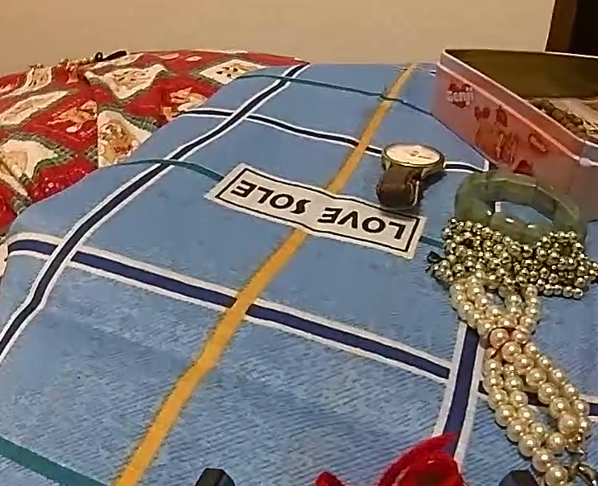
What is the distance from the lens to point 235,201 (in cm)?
23.3

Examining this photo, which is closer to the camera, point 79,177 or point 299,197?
point 299,197

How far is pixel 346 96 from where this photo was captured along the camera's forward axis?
351 millimetres

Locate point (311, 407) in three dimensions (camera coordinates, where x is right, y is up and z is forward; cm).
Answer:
(0.3, -4.9, 14.2)

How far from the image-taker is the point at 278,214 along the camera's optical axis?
0.231m

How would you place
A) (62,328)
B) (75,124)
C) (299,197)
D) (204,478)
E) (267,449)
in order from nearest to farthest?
(204,478), (267,449), (62,328), (299,197), (75,124)

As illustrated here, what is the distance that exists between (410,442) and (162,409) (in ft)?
0.247

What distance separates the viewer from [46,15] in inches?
57.87

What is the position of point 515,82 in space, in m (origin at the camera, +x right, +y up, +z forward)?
(0.167, 0.138, 0.361)

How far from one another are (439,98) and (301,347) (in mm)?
239

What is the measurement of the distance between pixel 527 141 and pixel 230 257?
0.174 metres

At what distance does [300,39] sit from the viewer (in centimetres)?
140.5

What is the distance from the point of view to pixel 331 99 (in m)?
0.345

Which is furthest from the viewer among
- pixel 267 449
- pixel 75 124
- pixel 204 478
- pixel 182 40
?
pixel 182 40

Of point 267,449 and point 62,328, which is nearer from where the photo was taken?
point 267,449

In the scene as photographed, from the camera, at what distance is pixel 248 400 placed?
0.469ft

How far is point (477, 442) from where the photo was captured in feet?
0.436

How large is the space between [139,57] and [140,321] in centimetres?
46.8

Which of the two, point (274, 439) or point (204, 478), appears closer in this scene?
point (204, 478)

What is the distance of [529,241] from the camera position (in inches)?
7.81

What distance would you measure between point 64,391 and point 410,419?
112mm

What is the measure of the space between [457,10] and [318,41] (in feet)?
1.339

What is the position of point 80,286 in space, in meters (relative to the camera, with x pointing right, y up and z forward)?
(-0.085, -0.013, 0.179)
